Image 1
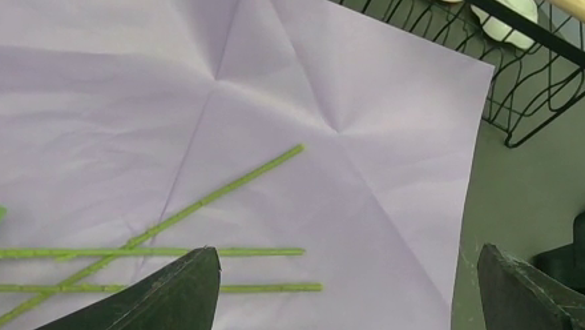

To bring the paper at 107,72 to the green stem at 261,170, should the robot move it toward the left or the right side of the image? right
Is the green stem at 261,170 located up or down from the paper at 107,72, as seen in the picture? down
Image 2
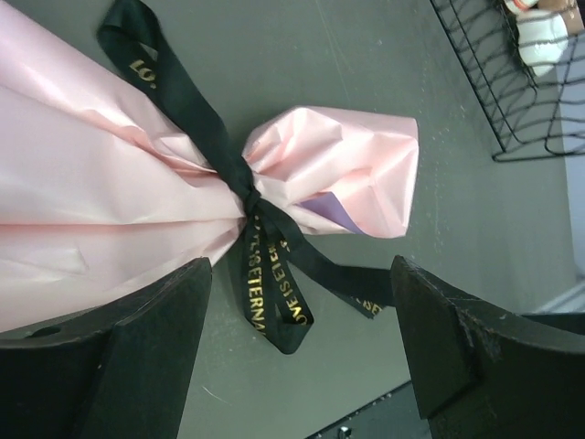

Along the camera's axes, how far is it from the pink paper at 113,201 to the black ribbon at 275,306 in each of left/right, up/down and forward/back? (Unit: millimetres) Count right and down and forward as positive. [+75, +77, +105]
